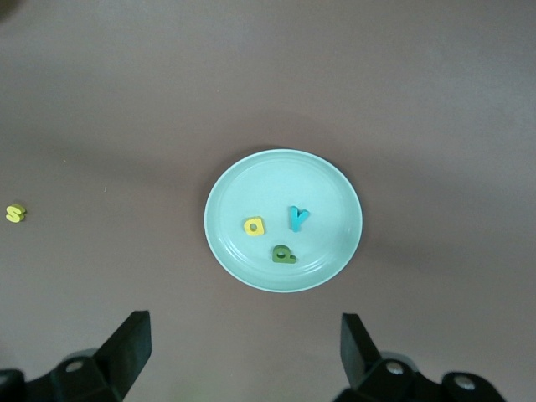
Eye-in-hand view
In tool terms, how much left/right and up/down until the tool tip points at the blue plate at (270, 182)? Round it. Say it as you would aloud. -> right one centimetre and up six centimetres
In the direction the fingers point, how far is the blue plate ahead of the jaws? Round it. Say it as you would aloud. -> twenty-five centimetres
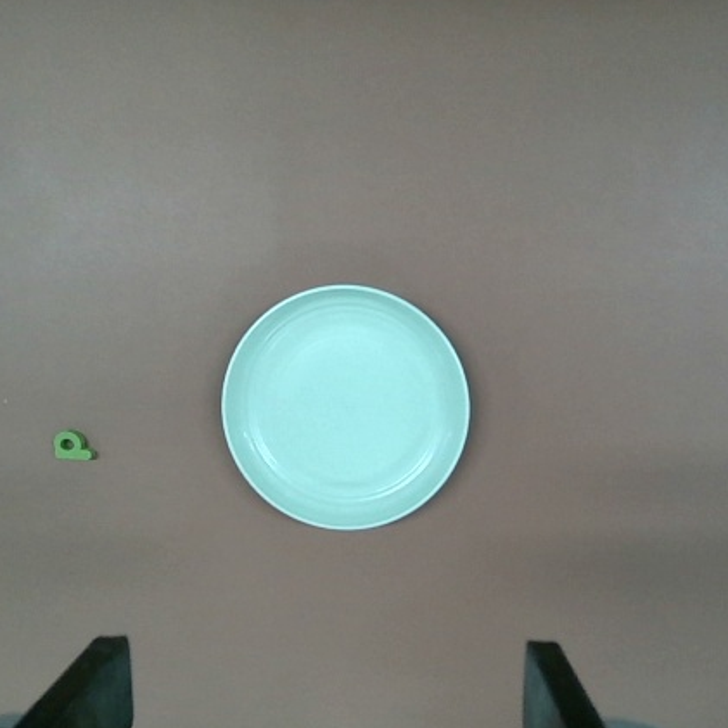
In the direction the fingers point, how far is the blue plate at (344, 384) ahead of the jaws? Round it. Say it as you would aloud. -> thirty-nine centimetres
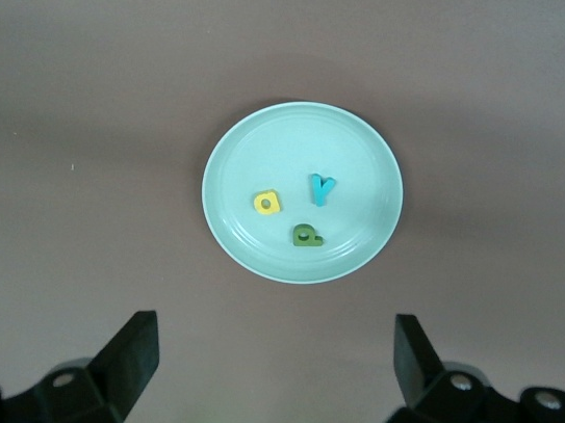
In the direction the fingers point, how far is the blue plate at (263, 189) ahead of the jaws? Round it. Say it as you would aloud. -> twenty-five centimetres
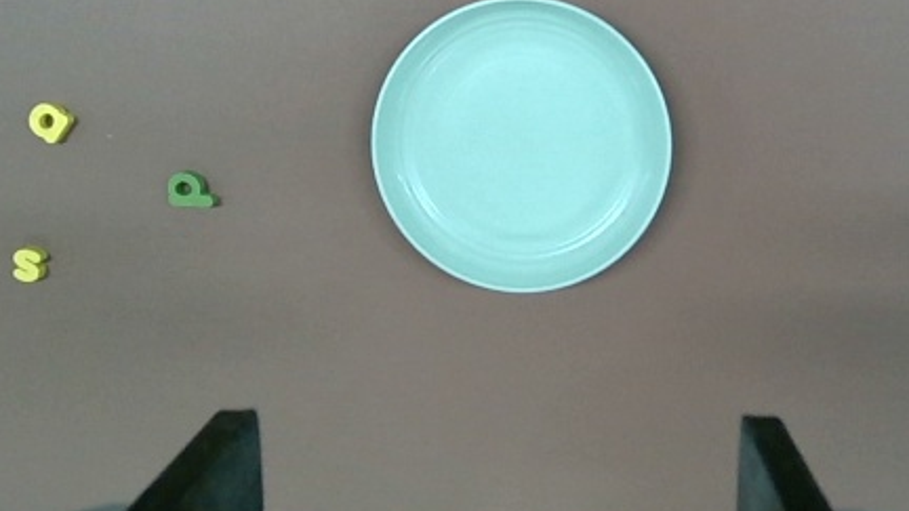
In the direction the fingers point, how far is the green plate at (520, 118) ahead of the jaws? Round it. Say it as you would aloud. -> forty centimetres
